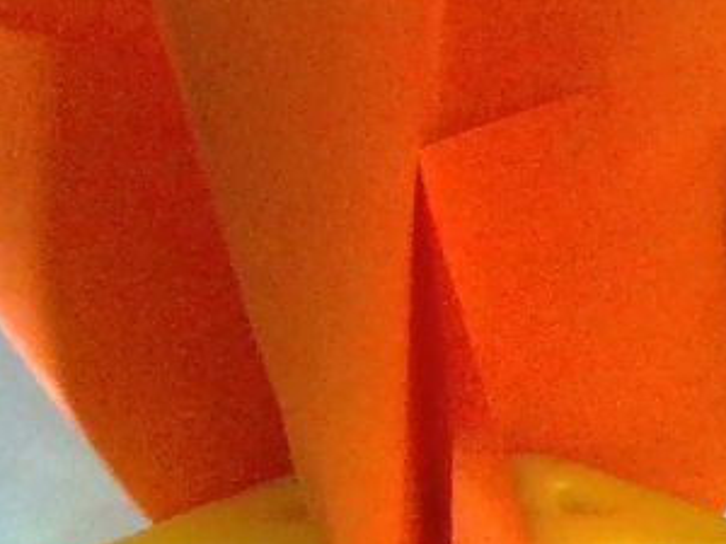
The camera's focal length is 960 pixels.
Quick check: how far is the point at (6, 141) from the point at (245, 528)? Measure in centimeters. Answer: Approximately 3.6 centimeters
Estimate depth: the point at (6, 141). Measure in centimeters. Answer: Approximately 7.6 centimeters
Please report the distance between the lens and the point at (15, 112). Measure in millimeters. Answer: Approximately 75 millimeters
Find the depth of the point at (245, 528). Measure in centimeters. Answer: Approximately 7.9 centimeters
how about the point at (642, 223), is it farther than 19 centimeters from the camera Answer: No
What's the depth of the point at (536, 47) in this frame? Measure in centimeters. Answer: Approximately 8.1 centimeters
